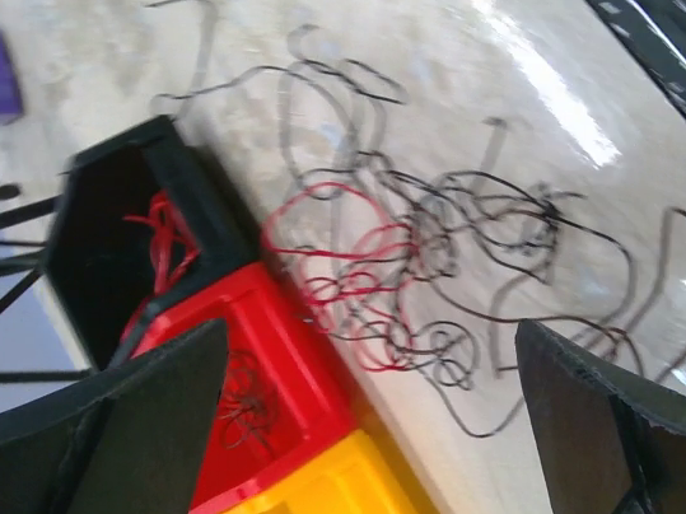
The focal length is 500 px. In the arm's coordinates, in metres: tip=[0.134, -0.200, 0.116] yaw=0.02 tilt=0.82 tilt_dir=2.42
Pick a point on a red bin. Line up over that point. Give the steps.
Red bin: at (269, 336)
Where the gripper would land: (526, 244)
Offset right in the image ~ -0.140 m
Offset up in the image ~ -0.076 m
Image right, in the arm's axes = (cos(yaw), sin(yaw)) = (cos(0.02), sin(0.02)) = (1.000, 0.020)
Image up, in the arm's axes = (-sin(yaw), cos(yaw)) = (-0.020, 1.000)
Move = offset right * image right + offset up * image up = -0.140 * (1.000, 0.020) + (-0.076) * (-0.020, 1.000) = (-0.138, -0.079) m
Goal = tip + move = (0.134, -0.200) + (-0.138, -0.079) = (-0.004, -0.279) m
Distance to move = sqrt((-0.138)**2 + (-0.079)**2) = 0.159 m
Already lined up (within 0.02 m)? 0.159 >= 0.02, so no
